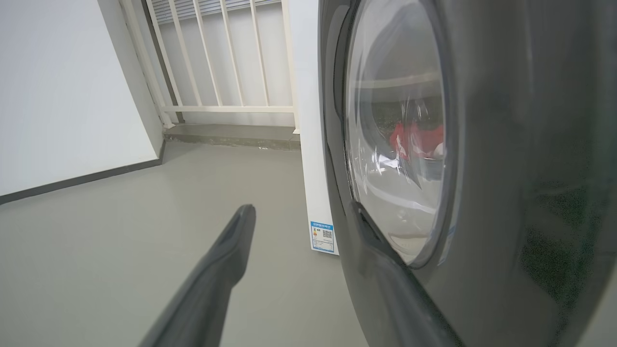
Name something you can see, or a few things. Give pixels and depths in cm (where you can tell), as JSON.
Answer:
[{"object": "door", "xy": [506, 169]}, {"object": "white railing", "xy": [234, 63], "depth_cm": 132.9}]

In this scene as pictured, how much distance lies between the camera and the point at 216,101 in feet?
5.115

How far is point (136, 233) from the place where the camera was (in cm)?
87.4

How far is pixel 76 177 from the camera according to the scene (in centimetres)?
133.8

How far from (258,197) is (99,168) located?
1085mm

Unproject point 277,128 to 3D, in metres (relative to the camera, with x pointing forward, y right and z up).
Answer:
(1.540, -0.184, 0.268)

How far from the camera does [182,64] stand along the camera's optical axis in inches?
58.05

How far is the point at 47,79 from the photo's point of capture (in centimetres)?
111.8

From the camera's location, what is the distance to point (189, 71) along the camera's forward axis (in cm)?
147.0

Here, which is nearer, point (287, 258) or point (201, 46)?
point (287, 258)

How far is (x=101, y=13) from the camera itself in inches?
43.04

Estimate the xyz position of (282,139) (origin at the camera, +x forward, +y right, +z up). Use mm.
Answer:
(1415, -137, 182)

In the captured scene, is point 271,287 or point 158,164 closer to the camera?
point 271,287

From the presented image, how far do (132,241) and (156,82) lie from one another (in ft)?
3.864

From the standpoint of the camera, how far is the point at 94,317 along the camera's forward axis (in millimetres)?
580

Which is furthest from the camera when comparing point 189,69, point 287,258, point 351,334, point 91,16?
point 189,69

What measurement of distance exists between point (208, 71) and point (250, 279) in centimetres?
129.1

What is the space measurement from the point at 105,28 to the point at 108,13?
107 mm
